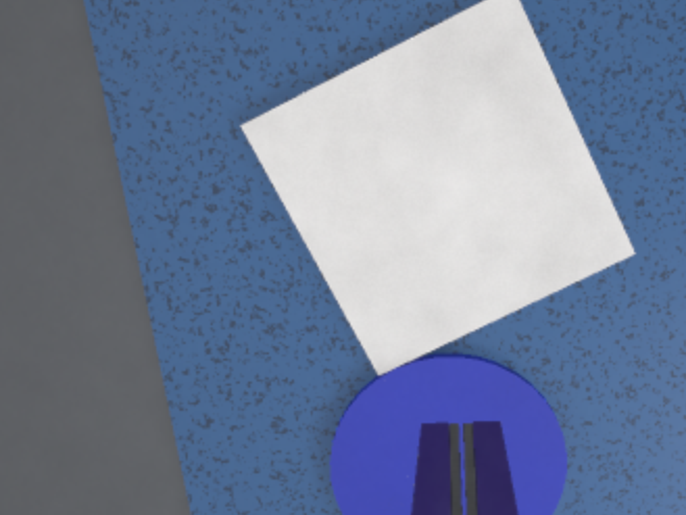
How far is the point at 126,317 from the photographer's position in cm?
32.4

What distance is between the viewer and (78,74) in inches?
11.81

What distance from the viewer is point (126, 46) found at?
29.5 centimetres

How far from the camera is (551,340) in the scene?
0.312 meters

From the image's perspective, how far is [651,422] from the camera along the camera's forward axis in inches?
12.53

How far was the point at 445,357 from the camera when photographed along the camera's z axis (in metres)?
0.313

